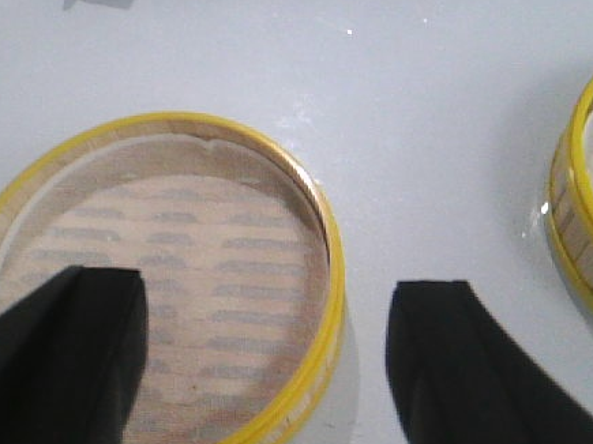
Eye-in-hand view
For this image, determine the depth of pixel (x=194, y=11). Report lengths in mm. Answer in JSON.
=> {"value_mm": 545}
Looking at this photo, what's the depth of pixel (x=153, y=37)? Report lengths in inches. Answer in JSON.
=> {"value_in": 21.1}
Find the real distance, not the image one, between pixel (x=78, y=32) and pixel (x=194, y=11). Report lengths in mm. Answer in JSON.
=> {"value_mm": 99}
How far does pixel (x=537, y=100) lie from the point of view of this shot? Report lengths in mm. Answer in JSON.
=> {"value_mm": 474}
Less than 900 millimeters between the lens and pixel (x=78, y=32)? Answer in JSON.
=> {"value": true}
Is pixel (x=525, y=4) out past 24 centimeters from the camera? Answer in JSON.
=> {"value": true}
